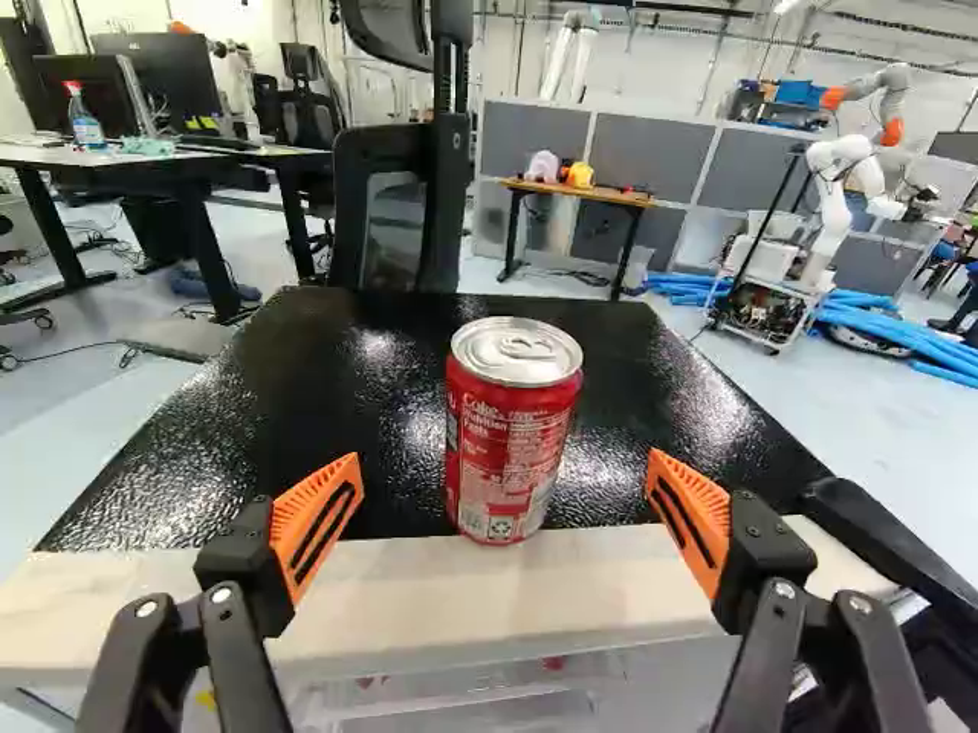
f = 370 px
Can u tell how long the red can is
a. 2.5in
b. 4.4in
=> b. 4.4in
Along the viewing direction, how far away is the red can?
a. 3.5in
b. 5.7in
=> b. 5.7in
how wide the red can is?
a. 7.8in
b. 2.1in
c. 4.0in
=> b. 2.1in
